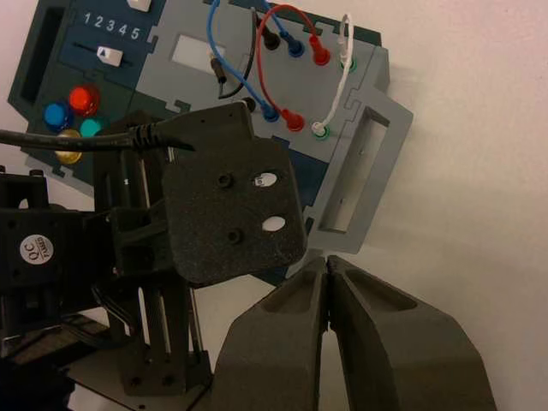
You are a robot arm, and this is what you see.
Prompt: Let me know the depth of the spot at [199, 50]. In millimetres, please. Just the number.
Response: 330

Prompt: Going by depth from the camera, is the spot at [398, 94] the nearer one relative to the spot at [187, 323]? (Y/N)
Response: N.

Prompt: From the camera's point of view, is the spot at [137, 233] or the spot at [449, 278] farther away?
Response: spot at [449, 278]

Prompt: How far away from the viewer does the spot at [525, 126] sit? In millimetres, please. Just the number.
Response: 312

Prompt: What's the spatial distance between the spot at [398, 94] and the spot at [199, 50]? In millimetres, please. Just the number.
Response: 193

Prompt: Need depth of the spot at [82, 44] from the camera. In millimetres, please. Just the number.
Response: 373

